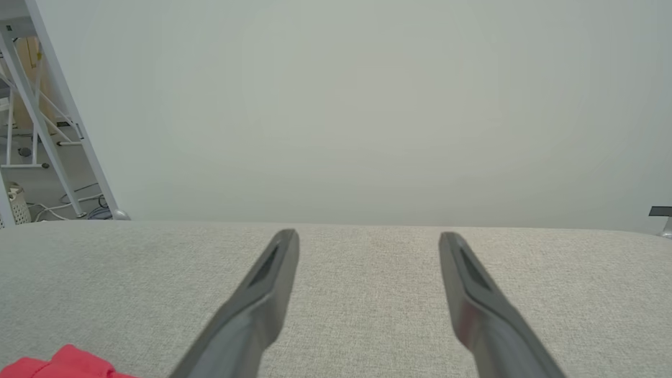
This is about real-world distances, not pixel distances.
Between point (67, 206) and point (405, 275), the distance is 69.3 inches.
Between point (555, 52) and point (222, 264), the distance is 22.2 inches.
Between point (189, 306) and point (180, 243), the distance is 5.6 inches.
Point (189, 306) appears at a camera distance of 13.5 inches.
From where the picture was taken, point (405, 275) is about 14.1 inches away.
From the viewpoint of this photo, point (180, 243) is 18.2 inches away.
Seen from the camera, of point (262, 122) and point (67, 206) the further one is point (67, 206).
